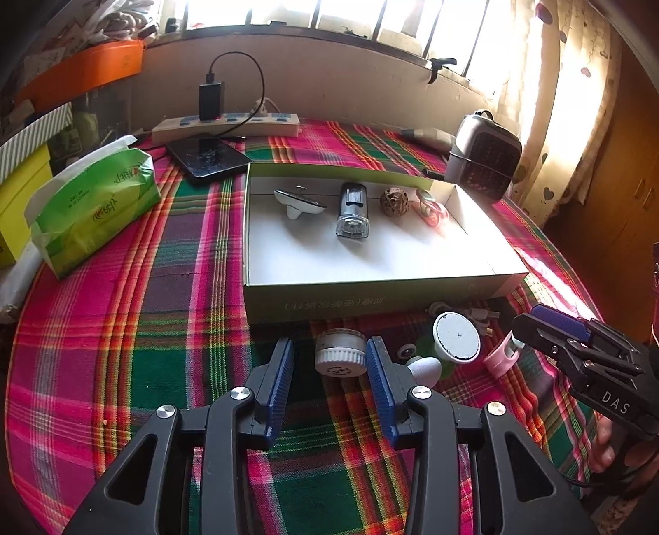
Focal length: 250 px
<question>Which side of the round white disc needs a block so the flashlight can't slide sideways into it, left or right, from the camera's view?</question>
<answer>left</answer>
<question>If the photo were flipped vertically, which side would the round white disc be on, left or right?</question>
<answer>right</answer>
